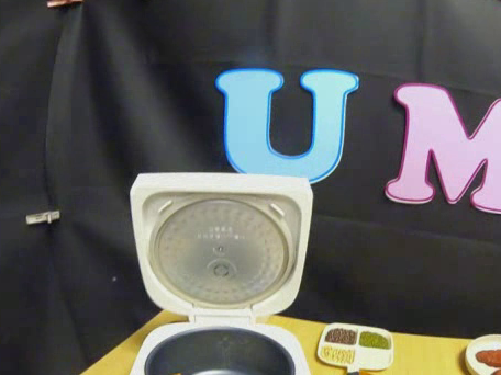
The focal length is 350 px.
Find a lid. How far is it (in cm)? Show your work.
Pixel: (218, 222)
Edges: (135, 243), (306, 246)
Apparent size = √((306 − 135)² + (246 − 243)²) = 171 px
Physical size ≈ 24.0 cm
Distance from the camera = focal length × physical size ÷ apparent size = 350 × 24.0 ÷ 171 = 49.1 cm
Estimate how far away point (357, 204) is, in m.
0.781
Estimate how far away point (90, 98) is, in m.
0.830
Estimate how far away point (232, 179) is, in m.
0.432
